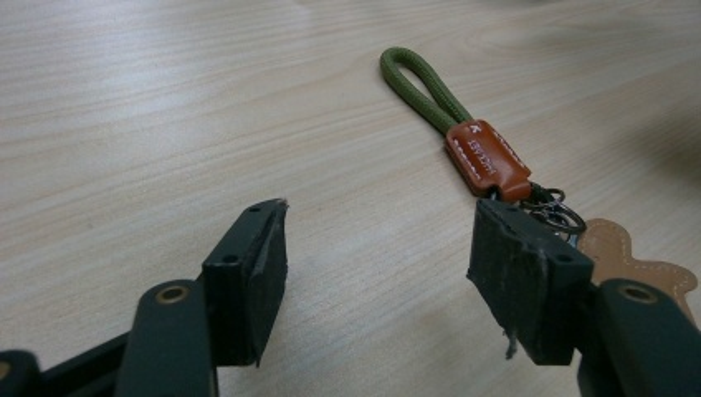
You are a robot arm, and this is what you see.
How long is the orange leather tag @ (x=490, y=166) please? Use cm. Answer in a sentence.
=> Along its longest axis, the orange leather tag @ (x=490, y=166) measures 4.1 centimeters.
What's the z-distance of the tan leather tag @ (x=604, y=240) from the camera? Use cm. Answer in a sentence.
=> The camera's distance to the tan leather tag @ (x=604, y=240) comes out to 14.0 centimeters.
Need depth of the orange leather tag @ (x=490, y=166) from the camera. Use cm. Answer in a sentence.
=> The camera is separated from the orange leather tag @ (x=490, y=166) by 14.5 centimeters.
